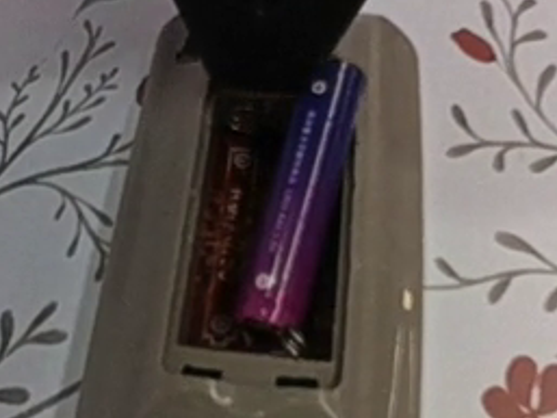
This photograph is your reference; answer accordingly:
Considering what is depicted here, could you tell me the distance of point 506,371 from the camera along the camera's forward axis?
0.121 metres

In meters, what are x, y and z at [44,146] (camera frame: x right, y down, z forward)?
(-0.046, -0.013, 0.140)

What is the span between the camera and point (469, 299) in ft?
0.417

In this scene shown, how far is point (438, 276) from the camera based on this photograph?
129 millimetres

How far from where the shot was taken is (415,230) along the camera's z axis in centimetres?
11.5

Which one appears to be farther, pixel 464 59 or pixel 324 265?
pixel 464 59

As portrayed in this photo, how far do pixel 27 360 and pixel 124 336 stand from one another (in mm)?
30

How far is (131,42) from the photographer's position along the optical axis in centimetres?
15.4

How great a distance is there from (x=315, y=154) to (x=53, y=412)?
0.194ft

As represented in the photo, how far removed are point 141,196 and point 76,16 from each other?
0.067 meters

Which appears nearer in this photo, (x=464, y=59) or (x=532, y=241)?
(x=532, y=241)

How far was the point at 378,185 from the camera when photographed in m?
0.113

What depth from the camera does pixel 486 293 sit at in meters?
0.128

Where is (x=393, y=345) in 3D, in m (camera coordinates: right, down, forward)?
(0.016, 0.019, 0.101)

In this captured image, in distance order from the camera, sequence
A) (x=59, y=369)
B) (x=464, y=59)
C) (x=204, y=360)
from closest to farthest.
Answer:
(x=204, y=360) → (x=59, y=369) → (x=464, y=59)

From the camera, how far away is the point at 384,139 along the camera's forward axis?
4.63 inches

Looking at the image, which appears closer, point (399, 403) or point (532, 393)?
point (399, 403)

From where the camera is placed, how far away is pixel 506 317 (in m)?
0.126

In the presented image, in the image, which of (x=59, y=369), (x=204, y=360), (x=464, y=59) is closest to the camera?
(x=204, y=360)

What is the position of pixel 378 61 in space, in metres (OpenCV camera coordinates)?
(0.017, -0.025, 0.124)

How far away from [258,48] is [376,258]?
34 millimetres
